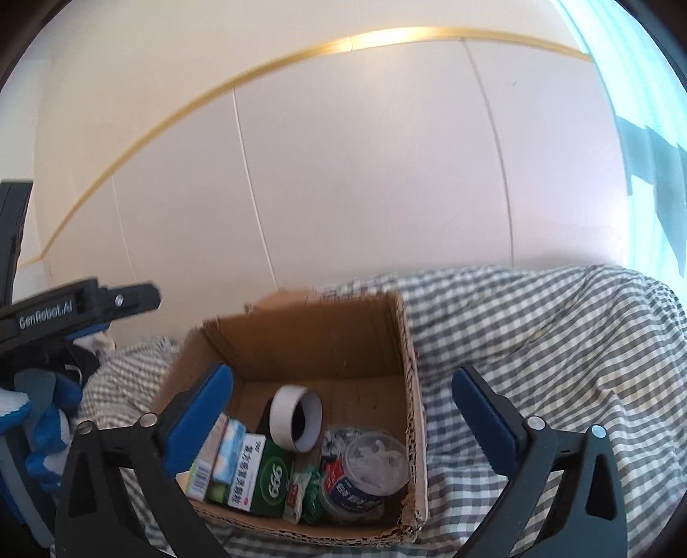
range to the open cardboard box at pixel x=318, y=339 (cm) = 31.3
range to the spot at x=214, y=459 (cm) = 19.8
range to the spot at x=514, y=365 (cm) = 25.9
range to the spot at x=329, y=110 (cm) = 33.3
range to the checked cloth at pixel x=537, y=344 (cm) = 25.2
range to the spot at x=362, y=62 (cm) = 29.6
